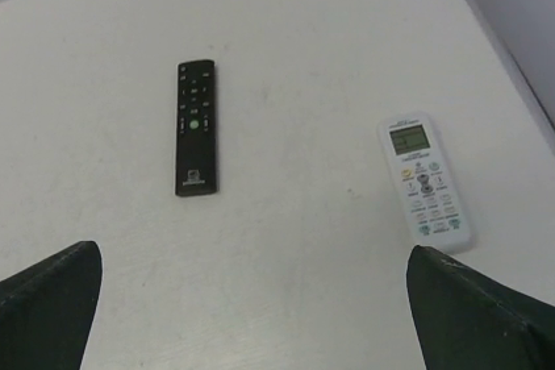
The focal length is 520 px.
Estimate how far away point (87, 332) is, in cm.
13.8
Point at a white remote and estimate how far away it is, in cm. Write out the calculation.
Location: (438, 223)
Edges: (399, 194), (450, 175)
Span in pixels = sqrt((450 - 399)^2 + (194 - 175)^2) = 54 px
Actual span ≈ 4.7 cm
Distance from the camera = focal length * actual span / span in pixels = 520 * 4.7 / 54 = 45.3 cm
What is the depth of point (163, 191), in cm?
50.3
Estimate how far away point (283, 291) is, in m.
0.448
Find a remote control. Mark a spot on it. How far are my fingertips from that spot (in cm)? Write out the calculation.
Where the fingertips would meet: at (251, 254), depth ≈ 14.9 cm
Remote control: at (195, 75), depth ≈ 53.8 cm
Forward = object depth - fingertip depth = 53.8 - 14.9 = 38.9 cm
Right of the fingertips ≈ -6.6 cm
Down from the fingertips ≈ -13.6 cm
Distance = sqrt(forward^2 + right^2 + down^2) = sqrt(38.9^2 + (-6.6)^2 + (-13.6)^2) = 41.7 cm
